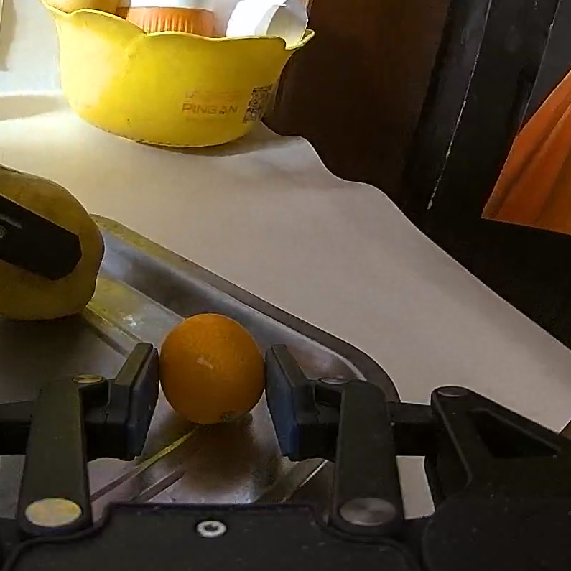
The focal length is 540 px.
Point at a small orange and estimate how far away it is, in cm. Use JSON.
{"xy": [211, 360], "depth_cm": 13.0}
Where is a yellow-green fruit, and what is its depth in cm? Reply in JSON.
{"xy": [16, 292], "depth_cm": 18.2}
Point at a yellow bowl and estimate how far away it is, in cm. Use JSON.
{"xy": [159, 88], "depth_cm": 35.1}
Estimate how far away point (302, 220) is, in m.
0.334
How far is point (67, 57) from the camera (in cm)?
37.5
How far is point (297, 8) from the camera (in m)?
0.395
